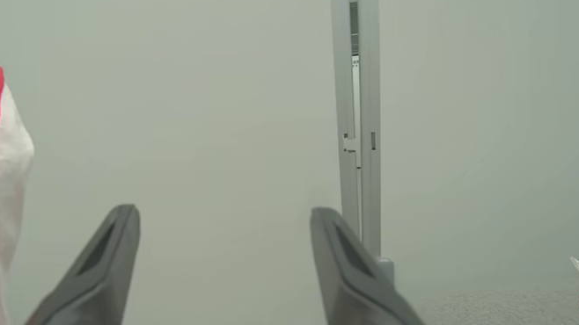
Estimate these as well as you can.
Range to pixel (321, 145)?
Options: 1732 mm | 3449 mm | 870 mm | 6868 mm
870 mm
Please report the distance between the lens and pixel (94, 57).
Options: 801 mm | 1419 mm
801 mm
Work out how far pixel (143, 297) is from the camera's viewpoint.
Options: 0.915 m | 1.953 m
0.915 m
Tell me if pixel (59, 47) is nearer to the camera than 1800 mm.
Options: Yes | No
Yes
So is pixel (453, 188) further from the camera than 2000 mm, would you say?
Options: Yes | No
No
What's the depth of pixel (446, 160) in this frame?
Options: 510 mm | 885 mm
885 mm
